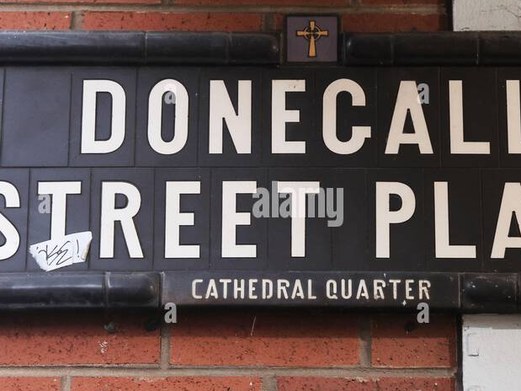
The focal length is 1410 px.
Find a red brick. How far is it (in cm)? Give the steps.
Position in the image: (265, 340)
Edge pixels: (171, 340), (357, 340)
Size in the image = 357 - 171 = 186 px
Actual size ≈ 21.2 cm
Depth = focal length · actual size / size in the image = 1410 · 21.2 / 186 = 160.7 cm
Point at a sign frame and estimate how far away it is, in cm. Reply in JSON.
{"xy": [353, 51], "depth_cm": 163.6}
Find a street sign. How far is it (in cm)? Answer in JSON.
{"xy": [315, 168], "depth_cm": 161.2}
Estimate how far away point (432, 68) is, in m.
1.637
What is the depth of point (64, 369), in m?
1.602
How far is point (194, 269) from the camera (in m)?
1.589
